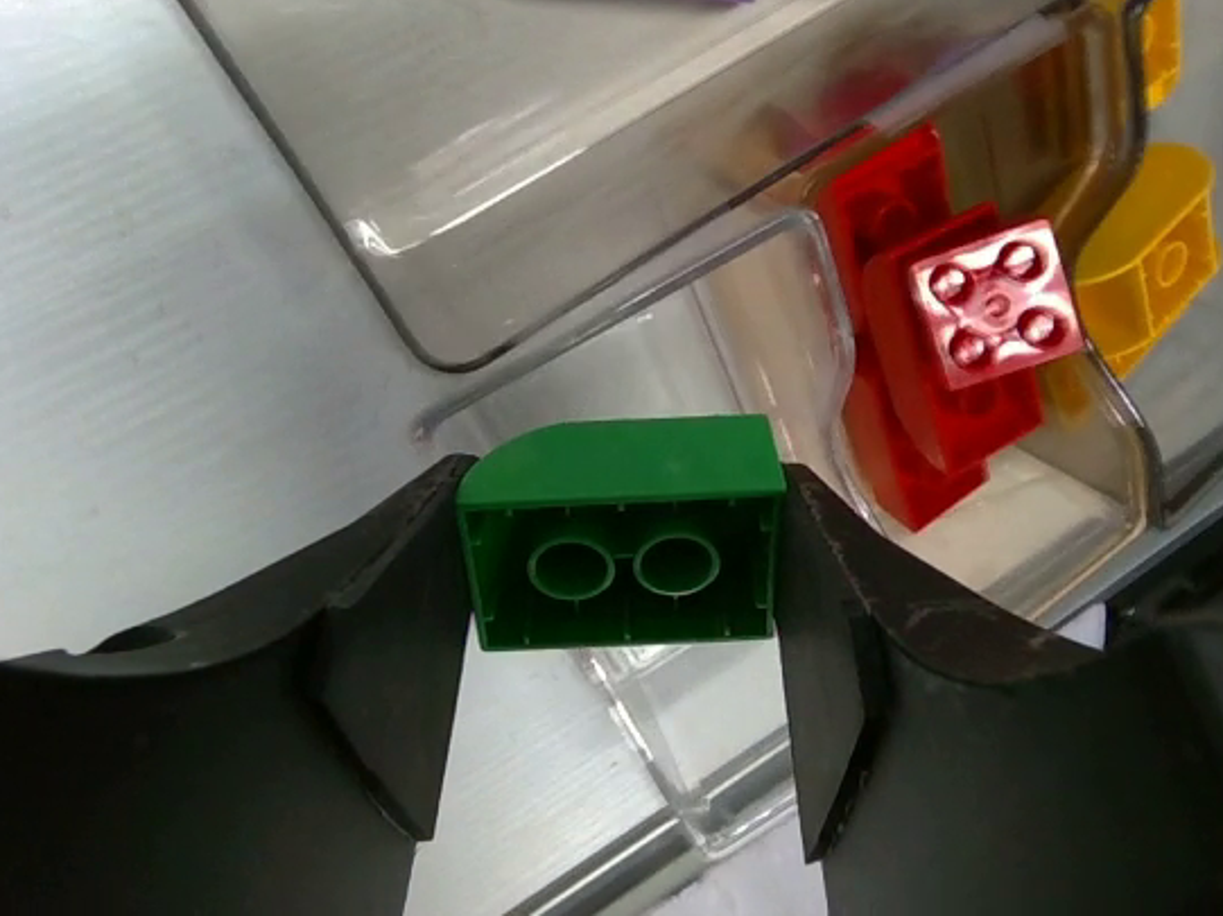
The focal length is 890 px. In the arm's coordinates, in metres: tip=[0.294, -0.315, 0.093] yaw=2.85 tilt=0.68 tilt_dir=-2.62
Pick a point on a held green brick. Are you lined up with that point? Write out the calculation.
Held green brick: pixel (618, 512)
Spot straight below the gripper: (624, 481)
Error right in the picture ≈ -0.006 m
Error up in the picture ≈ 0.002 m
Picture right, in the arm's axes = (cos(yaw), sin(yaw)) = (cos(2.85), sin(2.85)) = (-0.958, 0.287)
Picture up, in the arm's axes = (-sin(yaw), cos(yaw)) = (-0.287, -0.958)
Move = error right × picture right + error up × picture up = -0.006 × (-0.958, 0.287) + 0.002 × (-0.287, -0.958) = (0.005, -0.004) m
New position = tip + move = (0.294, -0.315) + (0.005, -0.004) = (0.299, -0.319) m
Length of the move = √(0.005² + (-0.004)²) = 0.006 m
Lined up (within 0.02 m)? 0.006 < 0.02, so yes
